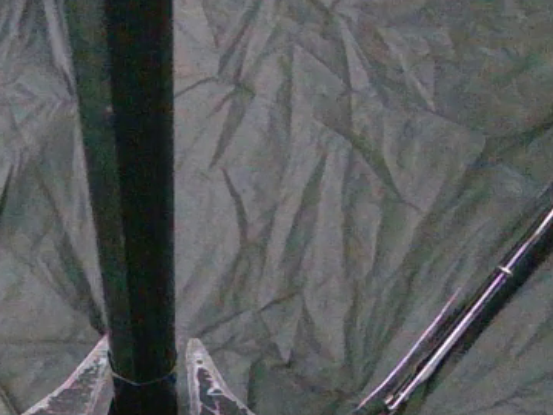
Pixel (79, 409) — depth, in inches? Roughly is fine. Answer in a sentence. Pixel (79, 409) has a depth from the camera of 4 in.
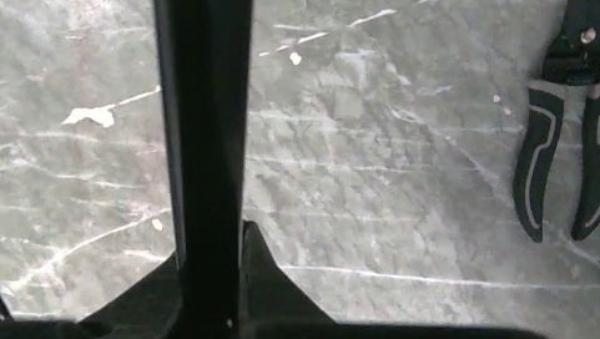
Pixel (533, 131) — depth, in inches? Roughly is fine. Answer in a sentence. Pixel (533, 131) has a depth from the camera of 13 in.
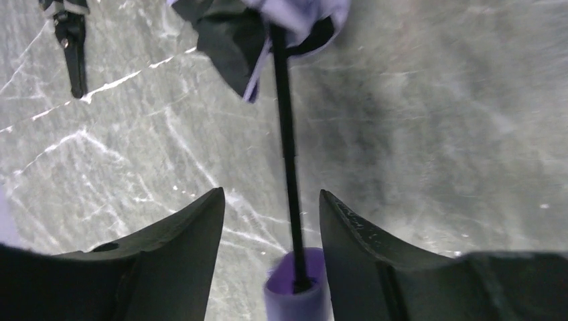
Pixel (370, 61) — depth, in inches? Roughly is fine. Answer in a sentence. Pixel (370, 61) has a depth from the camera of 6 in.
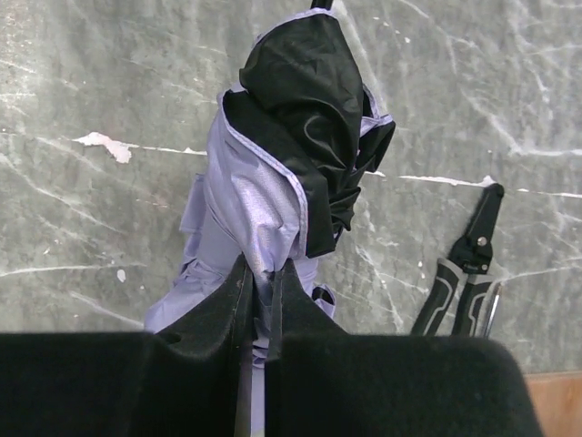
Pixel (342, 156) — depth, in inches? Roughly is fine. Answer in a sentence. Pixel (342, 156) has a depth from the camera of 5 in.
